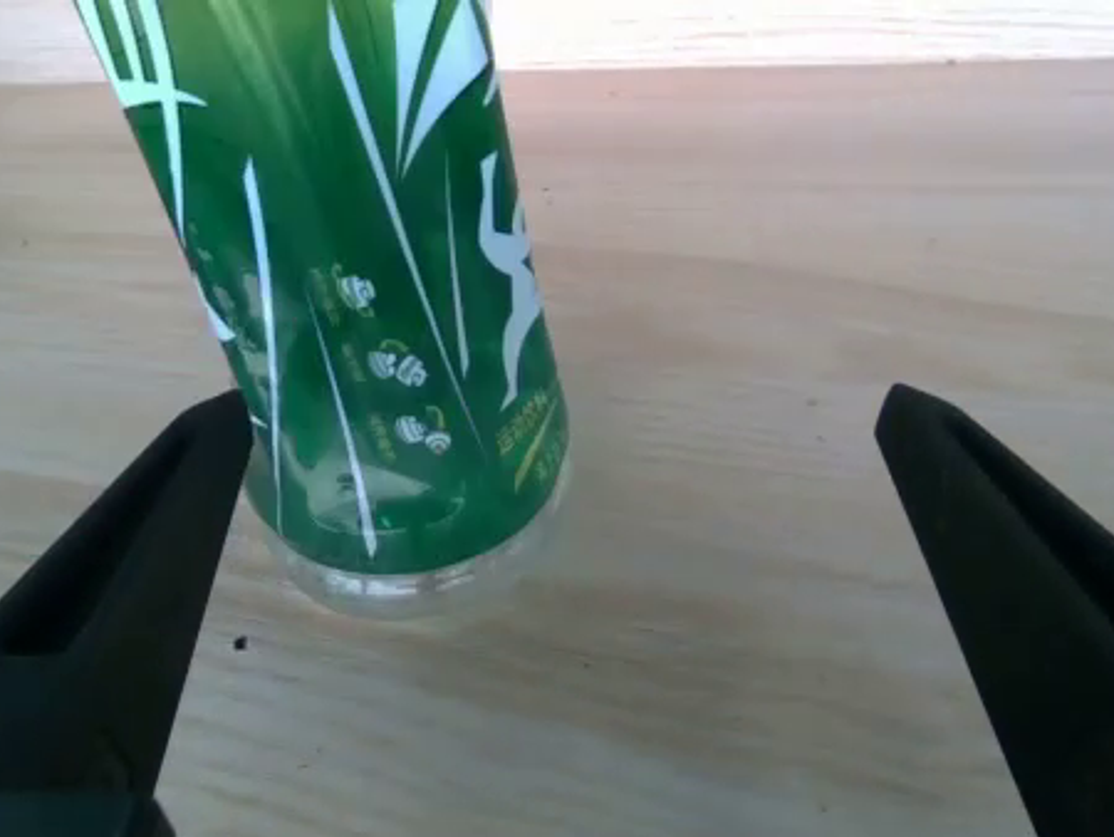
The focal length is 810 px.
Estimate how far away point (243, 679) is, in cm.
16.3
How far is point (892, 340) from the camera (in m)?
0.231
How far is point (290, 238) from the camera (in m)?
0.115
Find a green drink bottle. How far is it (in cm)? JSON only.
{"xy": [313, 107], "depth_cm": 10.3}
